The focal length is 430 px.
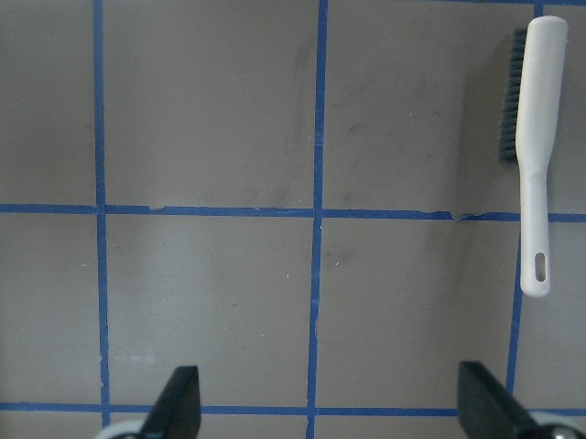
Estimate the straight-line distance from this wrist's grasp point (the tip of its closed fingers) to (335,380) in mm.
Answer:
368

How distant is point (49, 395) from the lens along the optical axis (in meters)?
0.50

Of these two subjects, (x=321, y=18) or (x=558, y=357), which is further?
(x=558, y=357)

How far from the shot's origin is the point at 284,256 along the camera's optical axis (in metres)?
0.48

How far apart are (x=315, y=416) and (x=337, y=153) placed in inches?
12.30

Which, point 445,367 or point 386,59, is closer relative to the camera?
point 386,59

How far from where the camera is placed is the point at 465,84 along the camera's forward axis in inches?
18.24

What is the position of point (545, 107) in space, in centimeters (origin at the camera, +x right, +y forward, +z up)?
(24.7, 41.7, 11.2)

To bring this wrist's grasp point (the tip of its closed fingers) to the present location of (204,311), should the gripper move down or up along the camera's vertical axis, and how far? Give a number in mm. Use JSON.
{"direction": "down", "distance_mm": 47}

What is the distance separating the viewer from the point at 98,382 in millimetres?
500

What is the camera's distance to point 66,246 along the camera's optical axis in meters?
0.48

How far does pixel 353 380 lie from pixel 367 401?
31mm

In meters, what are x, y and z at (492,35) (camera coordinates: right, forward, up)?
(0.214, 0.457, 0.201)

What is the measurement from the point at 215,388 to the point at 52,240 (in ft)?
0.83

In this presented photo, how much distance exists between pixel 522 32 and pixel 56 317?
609 mm

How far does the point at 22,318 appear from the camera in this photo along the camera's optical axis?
1.608ft

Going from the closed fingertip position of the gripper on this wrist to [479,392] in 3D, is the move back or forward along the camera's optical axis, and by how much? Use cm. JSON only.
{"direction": "back", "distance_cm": 3.2}

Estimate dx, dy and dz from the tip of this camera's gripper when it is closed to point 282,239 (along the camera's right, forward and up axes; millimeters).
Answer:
(-25, 321, 37)

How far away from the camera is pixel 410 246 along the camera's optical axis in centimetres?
48.4

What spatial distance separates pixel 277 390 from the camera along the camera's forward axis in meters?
0.50

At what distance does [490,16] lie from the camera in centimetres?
45.5

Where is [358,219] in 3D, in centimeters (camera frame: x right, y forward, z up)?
(7.3, 48.0, 0.1)

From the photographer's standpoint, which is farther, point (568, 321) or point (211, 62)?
point (568, 321)

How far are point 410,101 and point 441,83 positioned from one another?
1.53 inches

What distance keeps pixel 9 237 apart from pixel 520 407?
0.53m
